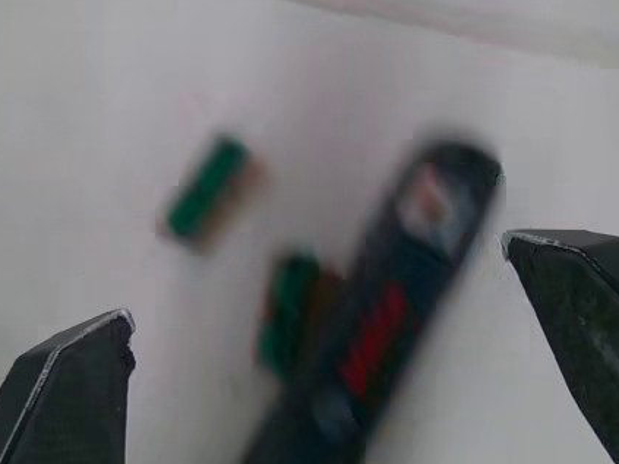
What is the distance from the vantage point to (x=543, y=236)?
0.10m

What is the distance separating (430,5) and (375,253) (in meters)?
0.13

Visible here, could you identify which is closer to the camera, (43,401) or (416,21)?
(43,401)

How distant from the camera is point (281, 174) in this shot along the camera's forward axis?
0.23 metres

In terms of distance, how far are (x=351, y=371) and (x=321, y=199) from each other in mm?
76

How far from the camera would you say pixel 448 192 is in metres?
0.19

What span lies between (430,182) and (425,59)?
77mm

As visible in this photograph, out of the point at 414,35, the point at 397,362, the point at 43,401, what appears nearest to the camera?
the point at 43,401

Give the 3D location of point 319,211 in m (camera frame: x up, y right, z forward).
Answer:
(0.008, 0.004, 0.225)

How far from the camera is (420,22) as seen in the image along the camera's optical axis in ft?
0.83

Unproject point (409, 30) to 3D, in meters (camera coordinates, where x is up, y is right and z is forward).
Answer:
(0.087, 0.043, 0.253)

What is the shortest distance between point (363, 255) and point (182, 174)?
86 mm

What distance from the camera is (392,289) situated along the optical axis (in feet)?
0.60

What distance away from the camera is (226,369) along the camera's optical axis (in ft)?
0.68

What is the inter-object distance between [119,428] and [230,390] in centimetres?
11.6

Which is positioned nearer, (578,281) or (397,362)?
(578,281)

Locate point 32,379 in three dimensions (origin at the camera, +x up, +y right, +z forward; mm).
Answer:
(-20, -37, 73)

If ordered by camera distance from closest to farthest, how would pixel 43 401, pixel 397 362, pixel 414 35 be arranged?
pixel 43 401, pixel 397 362, pixel 414 35

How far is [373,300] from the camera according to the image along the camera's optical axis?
0.598 feet

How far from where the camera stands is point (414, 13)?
256mm

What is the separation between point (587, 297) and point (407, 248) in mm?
106

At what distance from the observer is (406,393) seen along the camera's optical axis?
198 millimetres

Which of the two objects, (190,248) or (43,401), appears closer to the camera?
(43,401)
